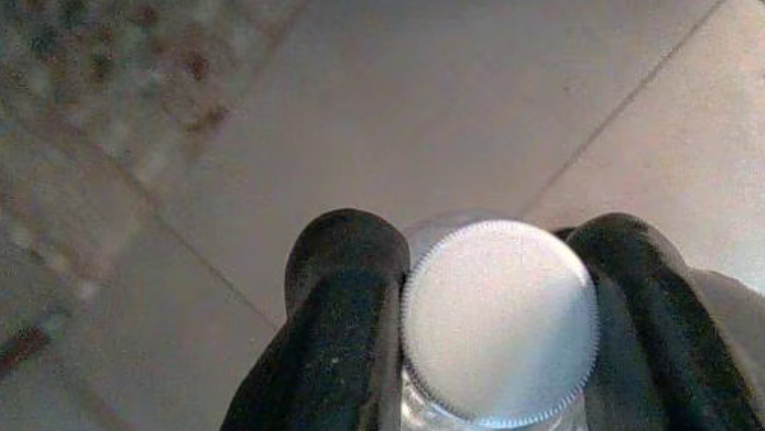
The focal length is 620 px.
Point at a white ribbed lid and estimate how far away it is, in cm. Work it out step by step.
Location: (500, 330)
Opposite edges: (500, 220), (500, 427)
Size in the image = 427 - 220 = 207 px
True size: about 2.7 cm
Distance = focal length * true size / size in the image = 620 * 2.7 / 207 = 8.1 cm
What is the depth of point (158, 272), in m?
0.691
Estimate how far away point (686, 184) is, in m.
0.608
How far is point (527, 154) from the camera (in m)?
0.624
